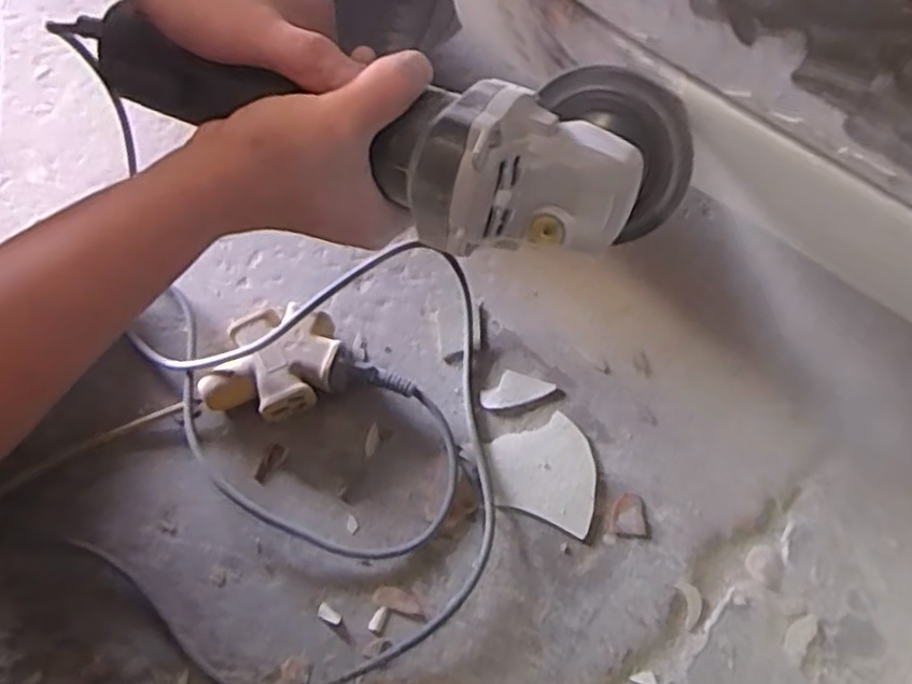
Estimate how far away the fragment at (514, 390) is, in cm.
59.8
